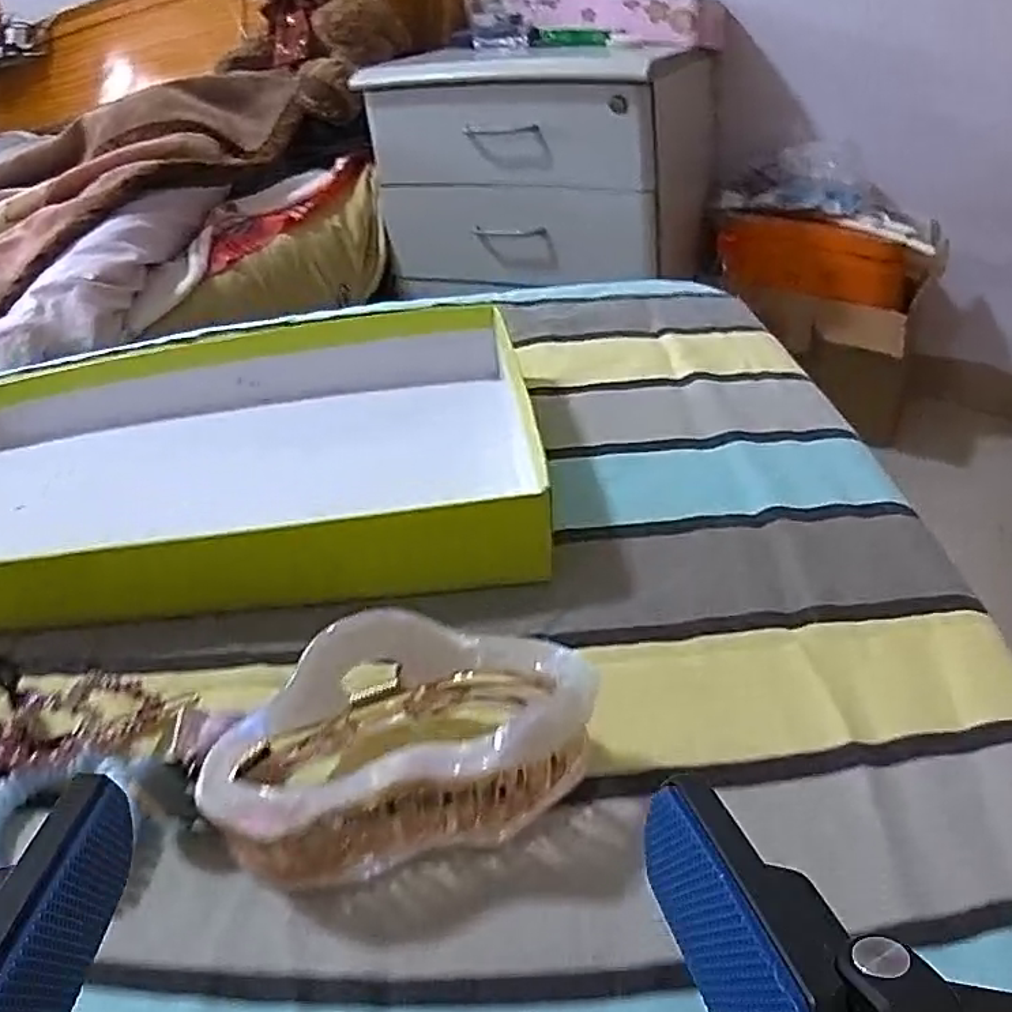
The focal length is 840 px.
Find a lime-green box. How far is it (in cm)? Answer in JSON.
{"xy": [316, 461], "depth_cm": 33.1}
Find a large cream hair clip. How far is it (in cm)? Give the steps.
Pixel: (331, 786)
Endpoints: (198, 788), (597, 685)
Size in the image = √((597 − 198)² + (788 − 685)²) = 412 px
Physical size ≈ 9.1 cm
Distance = focal length × physical size ÷ size in the image = 840 × 9.1 ÷ 412 = 18.6 cm
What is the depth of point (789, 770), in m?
0.189
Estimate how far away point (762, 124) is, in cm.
113.2
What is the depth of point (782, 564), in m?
0.247
